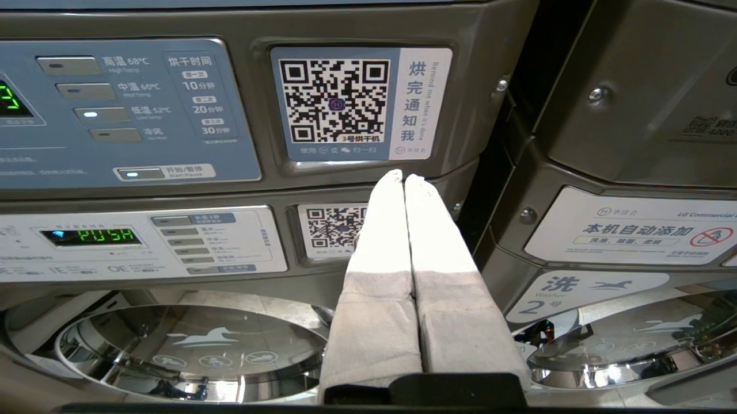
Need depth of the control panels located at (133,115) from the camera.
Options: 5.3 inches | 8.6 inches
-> 8.6 inches
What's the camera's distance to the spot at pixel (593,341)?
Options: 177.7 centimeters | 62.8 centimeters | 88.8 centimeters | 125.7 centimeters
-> 62.8 centimeters
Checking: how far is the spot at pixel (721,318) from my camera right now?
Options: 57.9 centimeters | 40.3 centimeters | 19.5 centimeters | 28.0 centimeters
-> 57.9 centimeters
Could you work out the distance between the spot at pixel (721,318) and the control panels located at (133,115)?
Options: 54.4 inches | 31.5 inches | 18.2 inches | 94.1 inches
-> 31.5 inches
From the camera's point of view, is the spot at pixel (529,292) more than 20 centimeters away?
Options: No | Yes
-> Yes
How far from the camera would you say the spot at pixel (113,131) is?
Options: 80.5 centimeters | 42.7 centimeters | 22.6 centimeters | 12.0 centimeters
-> 22.6 centimeters
